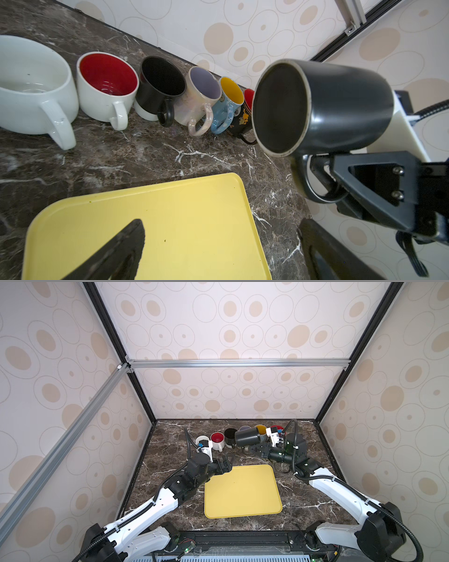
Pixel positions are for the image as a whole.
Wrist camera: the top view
closer to fingertips, the flowered dark mug seen at 243,119 vs the pearly mug seen at 202,97 = pearly mug
fingers to the black mug seen at 160,83 forward along the approach axis (centimeters) = 30.8
L/R of the blue mug seen at 227,106 w.r.t. gripper = right
